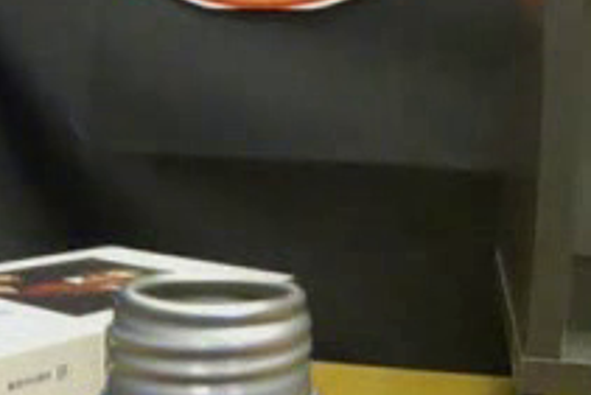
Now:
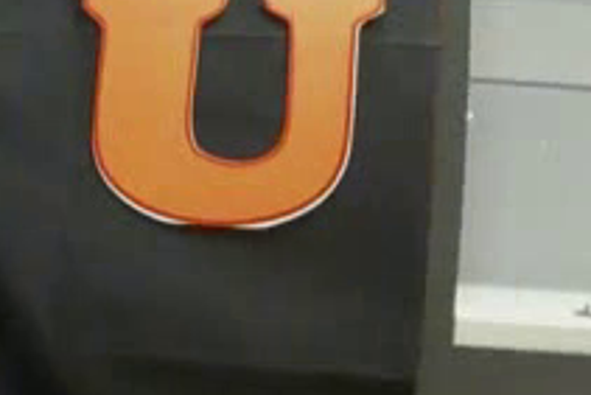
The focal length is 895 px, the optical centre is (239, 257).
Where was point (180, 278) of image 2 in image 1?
[228, 67]
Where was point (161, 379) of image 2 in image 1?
[209, 175]
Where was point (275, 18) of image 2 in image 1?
out of view
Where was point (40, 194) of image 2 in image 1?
out of view
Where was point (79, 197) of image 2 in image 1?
out of view
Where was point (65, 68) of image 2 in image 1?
out of view
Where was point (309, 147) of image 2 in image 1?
out of view
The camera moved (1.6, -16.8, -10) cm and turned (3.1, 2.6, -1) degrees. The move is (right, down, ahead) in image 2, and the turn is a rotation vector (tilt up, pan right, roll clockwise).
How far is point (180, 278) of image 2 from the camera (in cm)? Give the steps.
In image 1: (228, 67)
Lens distortion: too large to triangulate
Estimated depth ≈ 87.2 cm
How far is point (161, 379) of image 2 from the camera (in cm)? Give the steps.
In image 1: (209, 175)
Lens distortion: too large to triangulate
Estimated depth ≈ 87.6 cm
